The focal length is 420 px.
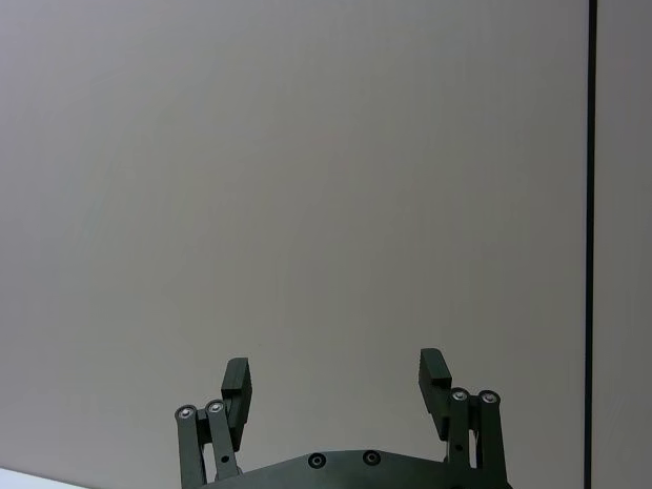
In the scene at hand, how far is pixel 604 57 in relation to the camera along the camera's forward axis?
22.1 cm

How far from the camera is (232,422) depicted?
140 millimetres

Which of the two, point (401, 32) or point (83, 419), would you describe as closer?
point (401, 32)

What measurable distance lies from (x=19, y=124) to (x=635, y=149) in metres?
0.49

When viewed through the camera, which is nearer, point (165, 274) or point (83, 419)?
point (165, 274)

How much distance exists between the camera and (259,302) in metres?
0.33

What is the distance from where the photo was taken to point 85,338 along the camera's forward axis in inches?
16.30

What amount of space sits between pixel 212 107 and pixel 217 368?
21.9 cm

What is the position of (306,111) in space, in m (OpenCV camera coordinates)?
(-0.013, -0.092, 0.287)

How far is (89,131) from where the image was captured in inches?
14.15

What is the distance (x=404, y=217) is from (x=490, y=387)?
0.13 meters

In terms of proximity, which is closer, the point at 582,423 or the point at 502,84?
the point at 502,84

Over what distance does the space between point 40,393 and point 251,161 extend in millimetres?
377

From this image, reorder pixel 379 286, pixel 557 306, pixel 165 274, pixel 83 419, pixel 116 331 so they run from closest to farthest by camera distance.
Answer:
pixel 557 306 < pixel 379 286 < pixel 165 274 < pixel 116 331 < pixel 83 419

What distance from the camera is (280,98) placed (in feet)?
0.96

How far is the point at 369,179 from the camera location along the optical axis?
11.08 inches

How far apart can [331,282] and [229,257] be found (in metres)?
0.09

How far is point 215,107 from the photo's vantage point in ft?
1.02

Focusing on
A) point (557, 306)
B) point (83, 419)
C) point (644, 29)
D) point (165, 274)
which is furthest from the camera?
point (83, 419)

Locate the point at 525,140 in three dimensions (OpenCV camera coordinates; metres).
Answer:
(0.118, -0.062, 0.244)

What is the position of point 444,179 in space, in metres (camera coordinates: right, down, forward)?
(0.076, -0.042, 0.264)

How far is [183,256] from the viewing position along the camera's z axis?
1.149 ft

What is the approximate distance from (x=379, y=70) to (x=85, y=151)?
0.885 ft
